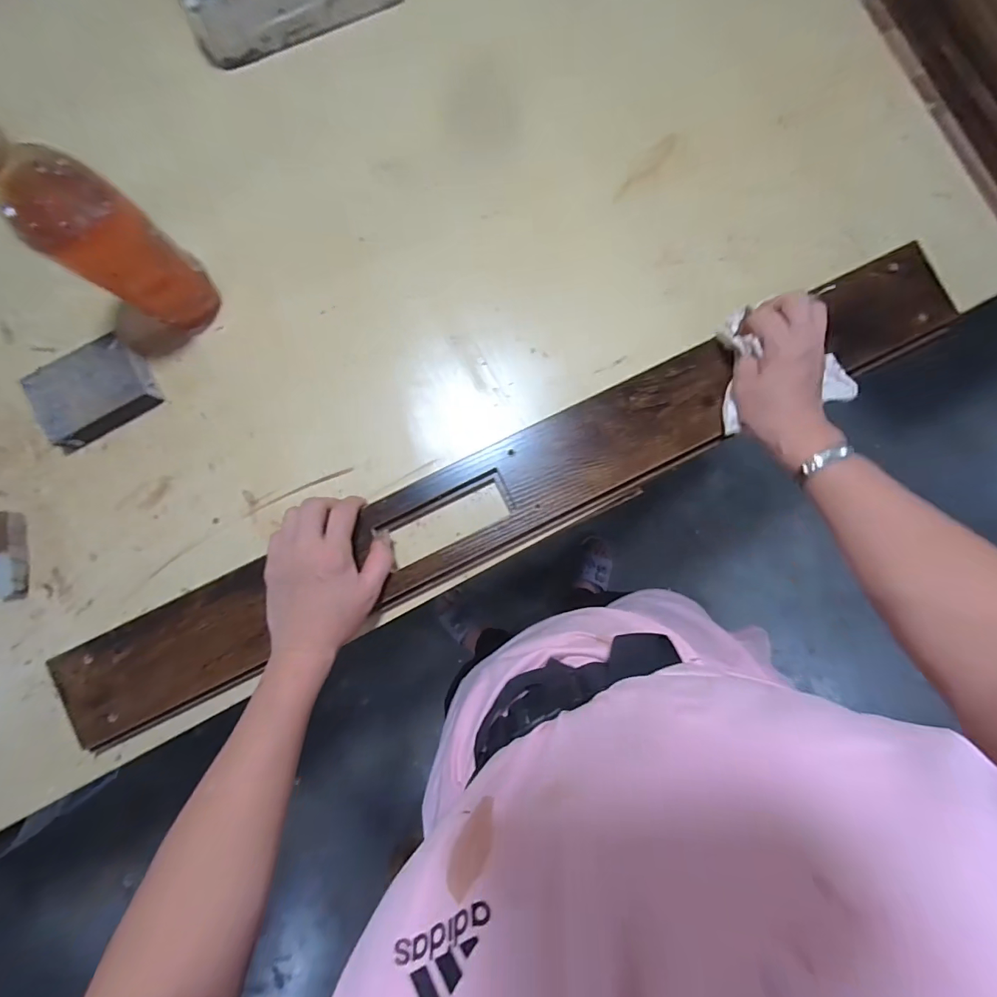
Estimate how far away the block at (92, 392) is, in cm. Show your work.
Endpoints: (35, 419), (147, 363)
Real span ≈ 11.8 cm
Span in pixels = sqrt((147 - 35)^2 + (419 - 363)^2) = 125 px
Focal length ≈ 460 px
Distance = focal length * real span / span in pixels = 460 * 11.8 / 125 = 43.4 cm
